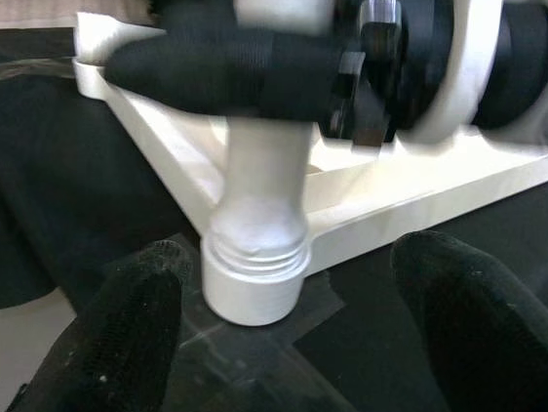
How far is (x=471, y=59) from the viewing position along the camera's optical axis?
0.097 metres

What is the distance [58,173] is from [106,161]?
36 mm

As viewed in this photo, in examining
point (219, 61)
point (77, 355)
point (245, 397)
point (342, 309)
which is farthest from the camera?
point (342, 309)

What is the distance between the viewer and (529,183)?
369 millimetres

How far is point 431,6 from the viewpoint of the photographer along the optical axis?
3.83 inches

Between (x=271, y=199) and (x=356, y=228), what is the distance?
0.089 meters

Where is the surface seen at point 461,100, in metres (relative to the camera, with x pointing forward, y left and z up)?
(0.100, -0.047, 0.027)

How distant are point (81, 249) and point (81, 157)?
0.351 ft

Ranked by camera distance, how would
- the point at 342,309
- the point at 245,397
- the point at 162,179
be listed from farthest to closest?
the point at 162,179
the point at 342,309
the point at 245,397

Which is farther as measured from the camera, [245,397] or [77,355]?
[245,397]

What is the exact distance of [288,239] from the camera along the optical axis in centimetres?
18.7

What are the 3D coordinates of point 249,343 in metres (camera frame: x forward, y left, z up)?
(0.196, 0.012, -0.068)

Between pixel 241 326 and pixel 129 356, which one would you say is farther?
pixel 241 326

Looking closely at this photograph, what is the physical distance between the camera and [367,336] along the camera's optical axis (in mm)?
209

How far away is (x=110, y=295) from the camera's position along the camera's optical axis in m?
0.073

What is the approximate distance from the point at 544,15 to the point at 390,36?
4.4 centimetres

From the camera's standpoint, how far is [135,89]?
4.36 inches

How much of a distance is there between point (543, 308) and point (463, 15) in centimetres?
6.9

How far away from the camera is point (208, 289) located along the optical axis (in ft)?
0.660

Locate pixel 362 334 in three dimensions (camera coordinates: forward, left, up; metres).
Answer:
(0.210, -0.047, -0.068)

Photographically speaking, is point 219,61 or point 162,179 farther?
point 162,179

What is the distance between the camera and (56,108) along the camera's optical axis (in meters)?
0.371

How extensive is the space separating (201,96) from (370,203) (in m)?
0.168
